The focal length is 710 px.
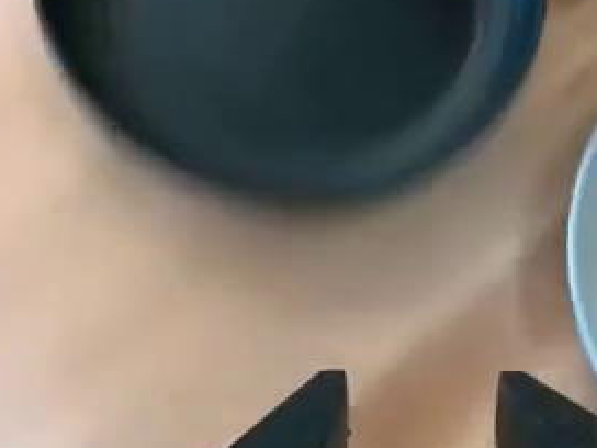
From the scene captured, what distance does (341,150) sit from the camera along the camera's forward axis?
0.912 ft

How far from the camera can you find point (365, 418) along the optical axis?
10.56 inches

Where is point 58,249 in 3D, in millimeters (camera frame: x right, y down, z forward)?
(-90, 10, 278)

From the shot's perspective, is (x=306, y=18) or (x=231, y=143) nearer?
(x=231, y=143)

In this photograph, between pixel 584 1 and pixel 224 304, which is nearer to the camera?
pixel 224 304

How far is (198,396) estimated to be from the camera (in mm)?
268

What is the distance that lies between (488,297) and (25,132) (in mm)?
192

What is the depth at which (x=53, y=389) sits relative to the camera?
26.7 centimetres

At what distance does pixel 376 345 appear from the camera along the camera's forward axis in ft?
0.900

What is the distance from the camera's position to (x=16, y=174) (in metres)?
0.284

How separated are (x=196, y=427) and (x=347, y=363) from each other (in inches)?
2.43

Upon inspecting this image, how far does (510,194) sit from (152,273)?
147 mm

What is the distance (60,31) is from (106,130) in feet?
0.128

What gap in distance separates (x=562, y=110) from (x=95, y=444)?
0.230 metres

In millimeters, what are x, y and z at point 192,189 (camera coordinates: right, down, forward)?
(-41, -13, 285)

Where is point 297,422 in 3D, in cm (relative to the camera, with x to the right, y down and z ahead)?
(0.0, 2.4, 8.3)

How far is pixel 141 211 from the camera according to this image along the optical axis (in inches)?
11.12

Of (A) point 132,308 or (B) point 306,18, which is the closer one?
(A) point 132,308

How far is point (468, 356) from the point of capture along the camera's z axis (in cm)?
27.4

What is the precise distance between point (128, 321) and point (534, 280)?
16.1cm

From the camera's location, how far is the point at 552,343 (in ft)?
0.907
